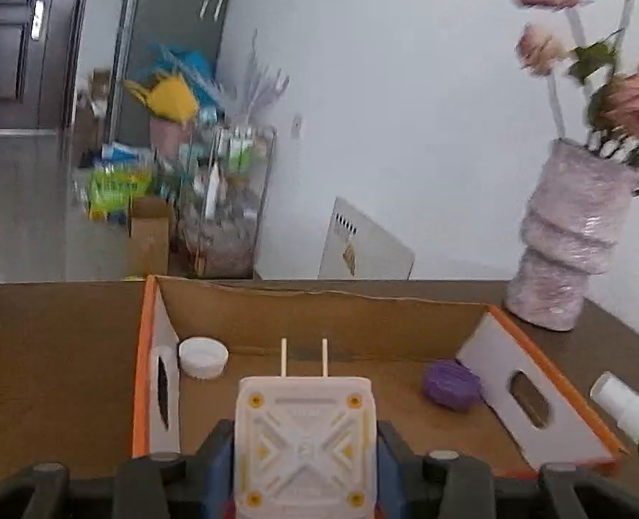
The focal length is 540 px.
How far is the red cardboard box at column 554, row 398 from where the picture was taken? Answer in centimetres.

Maybe 41.0 cm.

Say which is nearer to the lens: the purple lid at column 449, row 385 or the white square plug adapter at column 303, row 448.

The white square plug adapter is closer.

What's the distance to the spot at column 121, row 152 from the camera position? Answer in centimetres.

I'd estimate 274.1 cm.

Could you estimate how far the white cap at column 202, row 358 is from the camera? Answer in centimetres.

About 43.1 cm from the camera.

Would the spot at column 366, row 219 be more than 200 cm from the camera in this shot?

no

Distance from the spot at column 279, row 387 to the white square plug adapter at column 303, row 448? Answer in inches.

I get 0.7 in.

